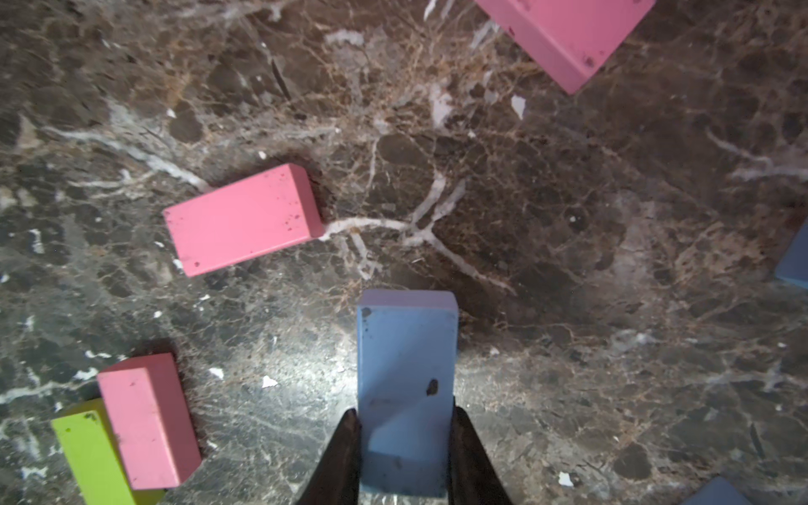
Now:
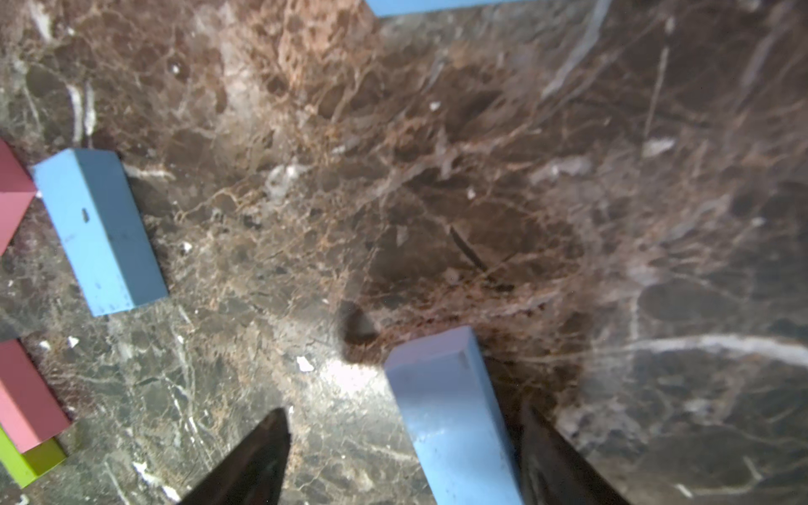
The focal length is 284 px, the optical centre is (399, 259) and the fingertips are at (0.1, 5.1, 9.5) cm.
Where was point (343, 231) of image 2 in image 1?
[662, 395]
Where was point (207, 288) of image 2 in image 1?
[495, 391]
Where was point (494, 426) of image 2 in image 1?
out of view
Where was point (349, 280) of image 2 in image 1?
[647, 430]
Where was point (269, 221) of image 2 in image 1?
[597, 363]
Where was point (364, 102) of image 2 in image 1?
[730, 319]
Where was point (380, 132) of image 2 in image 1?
[731, 343]
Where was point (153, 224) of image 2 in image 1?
[464, 319]
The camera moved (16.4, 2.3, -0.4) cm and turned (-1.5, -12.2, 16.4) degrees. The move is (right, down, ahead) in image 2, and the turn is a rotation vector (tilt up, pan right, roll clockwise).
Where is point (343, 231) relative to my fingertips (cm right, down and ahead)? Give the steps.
In image 1: (662, 395)
Lens distortion: small
Without the rotation = (662, 395) rotated by (1.5, 12.2, -16.4) degrees = (840, 312)
Shift in x = 840 - 343 = 497 px
Pixels from centre = 840 - 399 = 441 px
Depth = (focal length · move right - pixels from centre · move ahead) / shift = (284 · 16.4 - 441 · (-0.4)) / 497 = (4657.6 - (-176.4)) / 497 = 4834 / 497 = 9.7 cm
Right of the camera = (x - centre x) · depth / focal length = (343 - 399) · 9.7 / 284 = -1.9 cm
Down from the camera = (y - centre y) · depth / focal length = (231 - 259) · 9.7 / 284 = -1.0 cm
From the fingertips = (right, down, depth) - fingertips = (-1.9, -1.0, 9.7) - (0.1, 5.1, 9.5) = (-2.0, -6.1, 0.2) cm
Would the fingertips close on that exact spot? no
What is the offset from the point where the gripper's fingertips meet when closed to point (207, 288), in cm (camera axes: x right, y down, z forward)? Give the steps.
In image 1: (495, 391)
Lens distortion: small
Without the rotation = (495, 391) rotated by (1.5, 12.2, -16.4) degrees = (604, 352)
Shift in x = 604 - 207 = 397 px
Pixels from centre = 604 - 399 = 205 px
Depth = (focal length · move right - pixels from centre · move ahead) / shift = (284 · 16.4 - 205 · (-0.4)) / 397 = (4657.6 - (-82)) / 397 = 4739.6 / 397 = 11.9 cm
Right of the camera = (x - centre x) · depth / focal length = (207 - 399) · 11.9 / 284 = -8.0 cm
Down from the camera = (y - centre y) · depth / focal length = (288 - 259) · 11.9 / 284 = 1.2 cm
From the fingertips = (right, down, depth) - fingertips = (-8.0, 1.2, 11.9) - (0.1, 5.1, 9.5) = (-8.1, -3.9, 2.4) cm
Would the fingertips close on that exact spot? no
